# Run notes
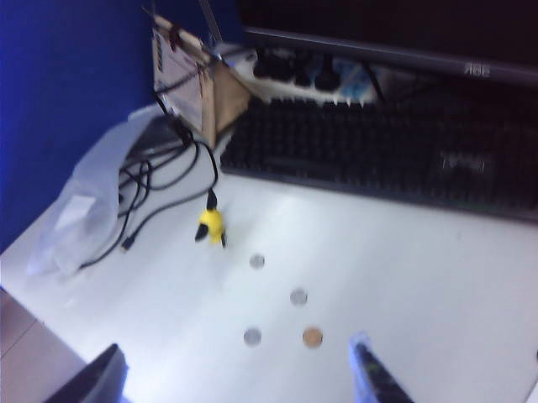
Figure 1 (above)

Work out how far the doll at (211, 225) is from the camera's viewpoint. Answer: 0.462 metres
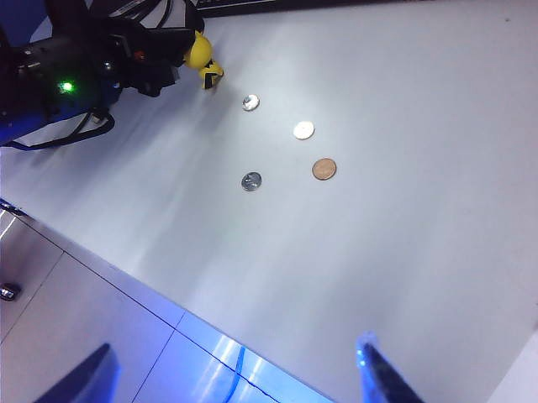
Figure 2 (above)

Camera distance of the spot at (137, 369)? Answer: 1.097 metres
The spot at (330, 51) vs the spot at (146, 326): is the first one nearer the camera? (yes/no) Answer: yes
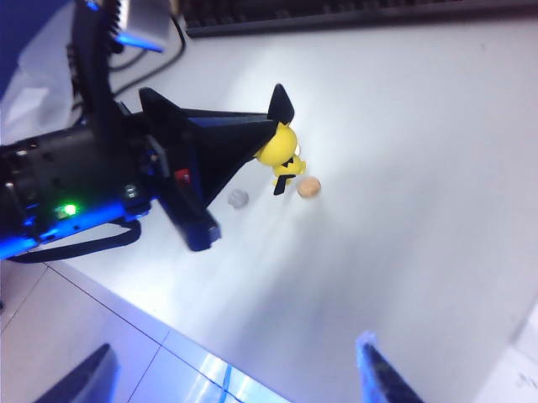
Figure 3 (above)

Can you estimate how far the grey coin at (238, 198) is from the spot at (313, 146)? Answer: 0.082 metres
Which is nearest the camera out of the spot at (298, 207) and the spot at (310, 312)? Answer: the spot at (310, 312)
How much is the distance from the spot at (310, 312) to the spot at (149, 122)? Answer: 0.170 metres
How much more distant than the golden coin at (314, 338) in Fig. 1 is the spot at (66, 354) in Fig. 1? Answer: 0.879 metres
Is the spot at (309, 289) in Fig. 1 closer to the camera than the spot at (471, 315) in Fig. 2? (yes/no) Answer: no
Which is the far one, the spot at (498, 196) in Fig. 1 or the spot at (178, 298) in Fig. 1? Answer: the spot at (178, 298) in Fig. 1
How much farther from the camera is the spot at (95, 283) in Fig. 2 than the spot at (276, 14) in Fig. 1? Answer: 0.807 metres
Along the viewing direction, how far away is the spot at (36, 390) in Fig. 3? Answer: 1.157 metres
